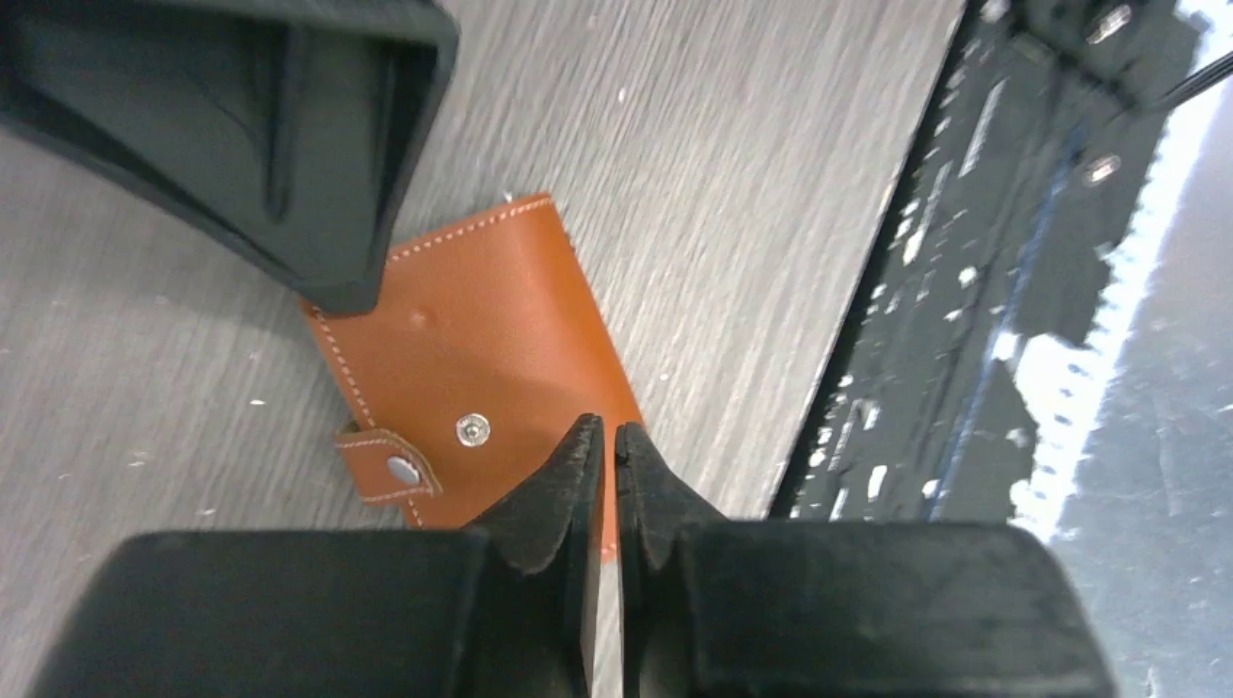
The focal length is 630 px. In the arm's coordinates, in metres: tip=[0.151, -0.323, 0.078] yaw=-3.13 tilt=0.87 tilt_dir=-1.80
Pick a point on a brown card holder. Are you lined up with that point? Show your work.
Brown card holder: pixel (477, 362)
Where the gripper would land if it went straight down: (560, 401)
Gap right in the picture ≈ -0.028 m
Gap up in the picture ≈ 0.015 m
Picture right, in the arm's axes = (cos(yaw), sin(yaw)) = (cos(-3.13), sin(-3.13)) = (-1.000, -0.012)
Picture up, in the arm's axes = (-sin(yaw), cos(yaw)) = (0.012, -1.000)
Move = gap right × picture right + gap up × picture up = -0.028 × (-1.000, -0.012) + 0.015 × (0.012, -1.000) = (0.028, -0.015) m
Goal = tip + move = (0.151, -0.323) + (0.028, -0.015) = (0.179, -0.338) m
Distance to move = √(0.028² + (-0.015)²) = 0.032 m
Lined up (within 0.02 m)? 0.032 ≥ 0.02, so no
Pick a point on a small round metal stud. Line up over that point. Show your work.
Small round metal stud: pixel (473, 428)
Where the gripper would land if it went straight down: (560, 401)
Gap right in the picture ≈ -0.029 m
Gap up in the picture ≈ -0.002 m
Picture right, in the arm's axes = (cos(yaw), sin(yaw)) = (cos(-3.13), sin(-3.13)) = (-1.000, -0.012)
Picture up, in the arm's axes = (-sin(yaw), cos(yaw)) = (0.012, -1.000)
Move = gap right × picture right + gap up × picture up = -0.029 × (-1.000, -0.012) + (-0.002) × (0.012, -1.000) = (0.029, 0.002) m
Goal = tip + move = (0.151, -0.323) + (0.029, 0.002) = (0.180, -0.321) m
Distance to move = √(0.029² + 0.002²) = 0.029 m
Lined up to begin with (within 0.02 m)? 0.029 ≥ 0.02, so no
